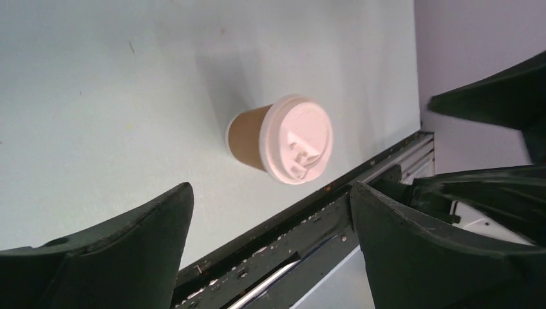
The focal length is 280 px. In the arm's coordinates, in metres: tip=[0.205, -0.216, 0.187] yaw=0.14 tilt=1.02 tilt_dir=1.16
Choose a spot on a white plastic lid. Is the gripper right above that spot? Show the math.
White plastic lid: pixel (296, 134)
Where the gripper would land: (159, 164)
Offset right in the picture ≈ 0.095 m
Offset up in the picture ≈ 0.029 m
Picture right, in the arm's axes = (cos(yaw), sin(yaw)) = (cos(0.14), sin(0.14)) = (0.990, 0.140)
Picture up, in the arm's axes = (-sin(yaw), cos(yaw)) = (-0.140, 0.990)
Move = offset right * picture right + offset up * picture up = 0.095 * (0.990, 0.140) + 0.029 * (-0.140, 0.990) = (0.090, 0.042) m
New position = tip + move = (0.205, -0.216) + (0.090, 0.042) = (0.295, -0.174) m
Length of the move = sqrt(0.090^2 + 0.042^2) = 0.099 m
Lined up (within 0.02 m)? 0.099 >= 0.02, so no
